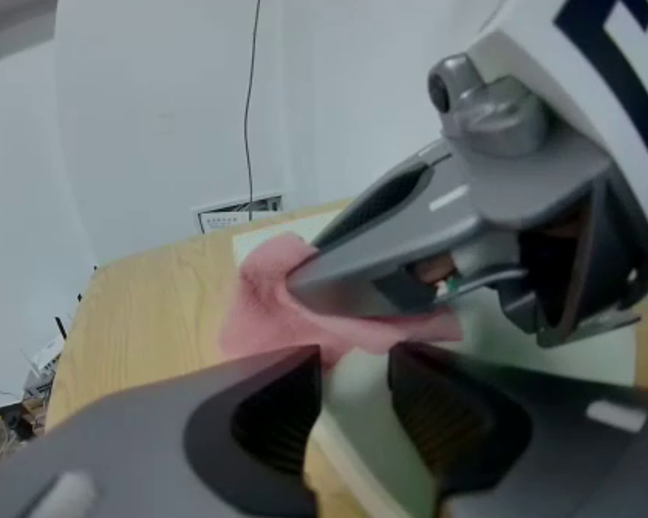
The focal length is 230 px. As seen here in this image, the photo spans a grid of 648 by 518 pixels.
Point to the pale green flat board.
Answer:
[549,353]

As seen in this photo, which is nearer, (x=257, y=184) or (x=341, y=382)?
(x=341, y=382)

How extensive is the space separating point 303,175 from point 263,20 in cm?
52.7

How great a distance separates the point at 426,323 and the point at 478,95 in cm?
12.3

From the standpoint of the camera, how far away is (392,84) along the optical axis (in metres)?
0.407

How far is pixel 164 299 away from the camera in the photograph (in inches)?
10.17

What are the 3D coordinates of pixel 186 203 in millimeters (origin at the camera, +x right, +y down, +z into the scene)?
(-433, -164, 670)

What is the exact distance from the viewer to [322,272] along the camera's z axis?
0.366ft

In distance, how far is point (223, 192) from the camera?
0.713m

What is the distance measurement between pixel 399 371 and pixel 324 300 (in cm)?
5.2

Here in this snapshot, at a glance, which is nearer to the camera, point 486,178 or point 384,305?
point 486,178

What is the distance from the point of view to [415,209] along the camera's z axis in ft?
0.287

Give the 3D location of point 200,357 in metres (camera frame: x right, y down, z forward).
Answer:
(-0.109, 0.088, 0.192)

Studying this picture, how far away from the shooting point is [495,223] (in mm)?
56

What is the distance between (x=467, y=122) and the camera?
0.224 feet

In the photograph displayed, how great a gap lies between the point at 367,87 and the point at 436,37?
8.22 inches

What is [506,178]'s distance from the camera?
0.055 metres

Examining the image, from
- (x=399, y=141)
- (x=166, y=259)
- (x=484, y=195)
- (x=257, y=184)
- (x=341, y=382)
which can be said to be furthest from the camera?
(x=257, y=184)
